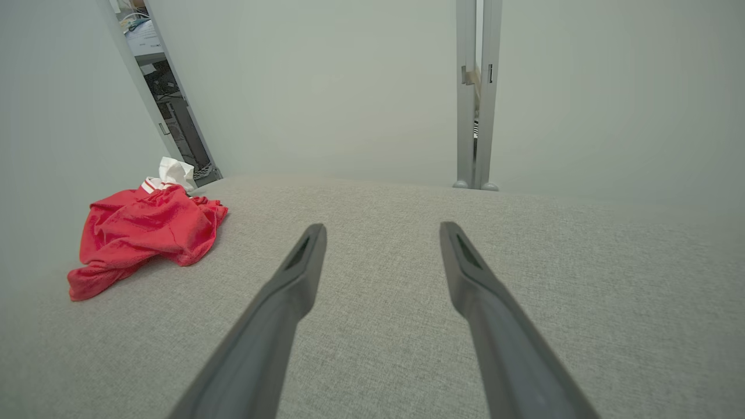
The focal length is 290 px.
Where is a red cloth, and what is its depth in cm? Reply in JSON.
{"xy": [143, 224], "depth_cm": 38.1}
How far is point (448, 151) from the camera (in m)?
0.697
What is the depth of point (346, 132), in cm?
79.5
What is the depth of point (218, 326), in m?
0.254
